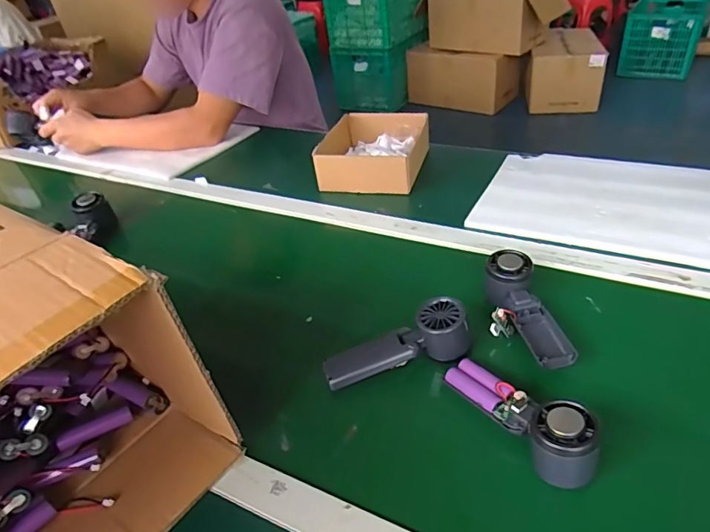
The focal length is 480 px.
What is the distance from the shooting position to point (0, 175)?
4.431 ft

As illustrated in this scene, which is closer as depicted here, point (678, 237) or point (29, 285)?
point (29, 285)

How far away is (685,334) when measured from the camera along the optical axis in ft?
1.76

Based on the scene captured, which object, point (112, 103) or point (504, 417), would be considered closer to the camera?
point (504, 417)

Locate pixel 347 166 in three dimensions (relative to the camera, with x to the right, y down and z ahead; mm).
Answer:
(-10, -173, 853)

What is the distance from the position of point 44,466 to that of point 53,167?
0.94m

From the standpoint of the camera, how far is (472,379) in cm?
47.8

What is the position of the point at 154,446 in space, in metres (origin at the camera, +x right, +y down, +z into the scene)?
(-0.198, 0.180, 0.486)

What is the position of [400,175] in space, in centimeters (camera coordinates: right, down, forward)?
(8.0, -15.2, 82.7)

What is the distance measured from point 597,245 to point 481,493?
0.37 metres

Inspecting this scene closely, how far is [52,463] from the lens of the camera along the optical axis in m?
0.45

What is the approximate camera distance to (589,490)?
525 millimetres

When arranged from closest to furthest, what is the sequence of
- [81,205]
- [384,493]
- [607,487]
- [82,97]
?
[607,487] < [384,493] < [81,205] < [82,97]

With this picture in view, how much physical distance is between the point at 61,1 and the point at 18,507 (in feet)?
7.80

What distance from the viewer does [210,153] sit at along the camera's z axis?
3.582ft

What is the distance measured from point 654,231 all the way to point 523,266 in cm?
24.2

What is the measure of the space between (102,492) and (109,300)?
0.24m

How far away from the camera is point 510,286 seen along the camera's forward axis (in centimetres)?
56.5

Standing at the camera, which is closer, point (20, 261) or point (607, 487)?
point (20, 261)

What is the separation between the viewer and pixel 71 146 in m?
1.11

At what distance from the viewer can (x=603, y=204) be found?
2.387ft

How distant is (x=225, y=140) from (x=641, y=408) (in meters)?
0.97

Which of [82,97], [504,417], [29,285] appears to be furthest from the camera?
[82,97]
